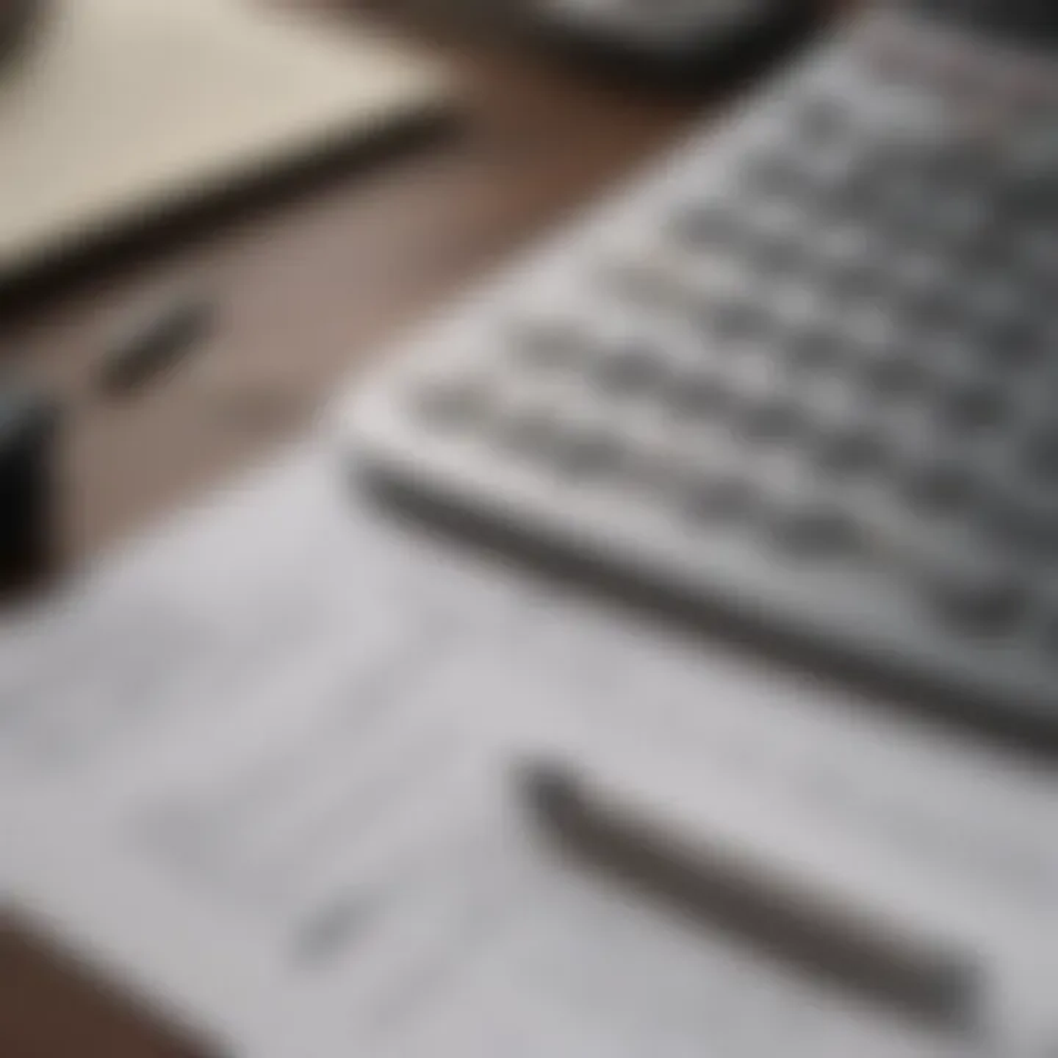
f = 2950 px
Operator: Along its longest axis, how long is the calculator button near (548, 344)? Use mm.
Robot: 14
Operator: depth of the calculator button near (548, 344)
Use mm.
Robot: 509
